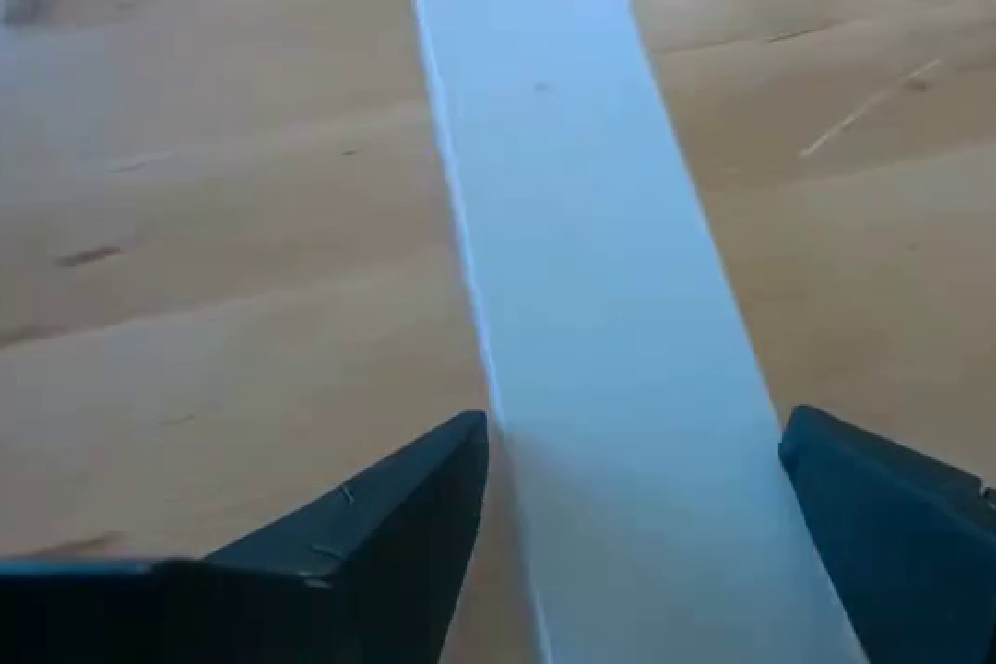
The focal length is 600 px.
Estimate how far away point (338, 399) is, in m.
0.12
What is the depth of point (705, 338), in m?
0.12
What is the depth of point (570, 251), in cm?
12.5
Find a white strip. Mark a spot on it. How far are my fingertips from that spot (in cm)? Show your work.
Where the fingertips would meet: at (637, 441), depth: about 11.0 cm
White strip: at (677, 574), depth: about 10.3 cm
Forward = object depth - fingertip depth = 10.3 - 11.0 = -0.7 cm
Right of the fingertips: about 0.7 cm
Down from the fingertips: about 2.2 cm
Straight-line distance = sqrt(forward^2 + right^2 + down^2) = sqrt((-0.7)^2 + 0.7^2 + 2.2^2) = 2.4 cm
